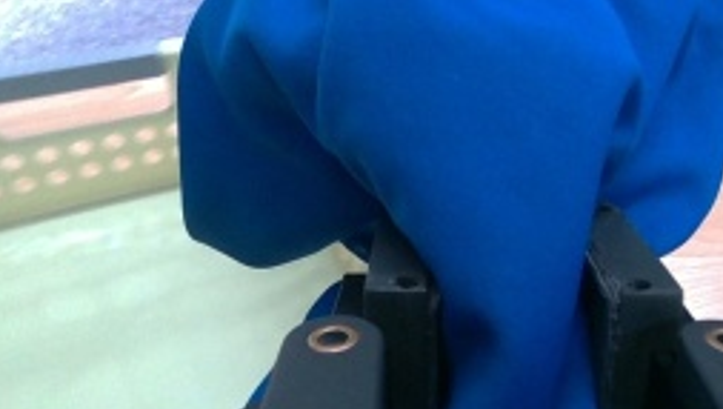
**camera distance: pixel (x=32, y=47) less than pixel (x=467, y=90)? Reply YES or NO.**
NO

**Which object, pixel (x=52, y=87) or pixel (x=444, y=336), has more distance to the camera?**
pixel (x=52, y=87)

**For pixel (x=70, y=4) and pixel (x=127, y=61), how much farther from the camera is the first, in cm? Number only.**
114.4

**What's the camera depth reading for pixel (x=255, y=378), in cm? Number only.**
28.6

**What distance is there between pixel (x=52, y=87) and pixel (x=255, y=378), in cm? Number only.**
15.8

